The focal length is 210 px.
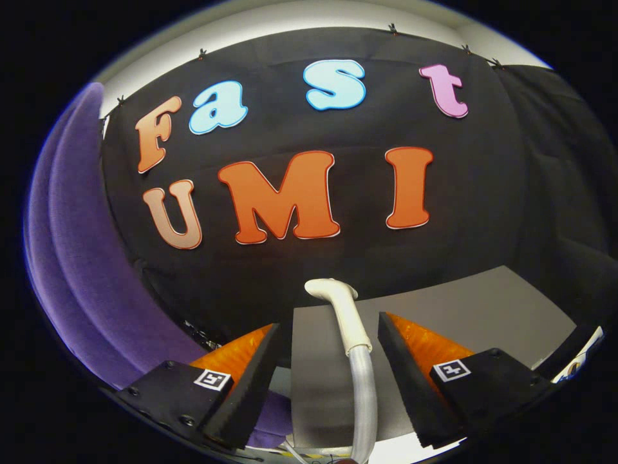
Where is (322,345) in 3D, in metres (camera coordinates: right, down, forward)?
(0.017, 0.204, 0.288)

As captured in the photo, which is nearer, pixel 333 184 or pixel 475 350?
pixel 475 350

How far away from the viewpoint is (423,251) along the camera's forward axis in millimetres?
736

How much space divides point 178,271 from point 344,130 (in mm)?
943

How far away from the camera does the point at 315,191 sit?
0.67 meters

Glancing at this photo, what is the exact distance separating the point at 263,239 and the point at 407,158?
596 millimetres

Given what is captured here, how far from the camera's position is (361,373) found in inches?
6.83

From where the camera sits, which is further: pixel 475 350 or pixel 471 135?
pixel 471 135

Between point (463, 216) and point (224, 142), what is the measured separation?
36.83 inches

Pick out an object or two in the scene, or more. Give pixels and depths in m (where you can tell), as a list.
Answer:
- purple cloth (76, 258)
- steamer (344, 316): 0.275 m
- bench (491, 303): 0.281 m

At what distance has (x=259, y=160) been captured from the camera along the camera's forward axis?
0.63m

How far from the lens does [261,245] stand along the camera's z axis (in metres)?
0.75

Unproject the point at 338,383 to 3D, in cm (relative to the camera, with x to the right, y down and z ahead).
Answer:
(3.4, 23.5, 21.1)

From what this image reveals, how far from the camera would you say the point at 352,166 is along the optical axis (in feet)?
2.09

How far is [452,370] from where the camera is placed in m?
0.05

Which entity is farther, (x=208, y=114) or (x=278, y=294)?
(x=278, y=294)

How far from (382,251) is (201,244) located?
0.70 meters

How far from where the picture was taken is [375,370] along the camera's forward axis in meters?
0.22
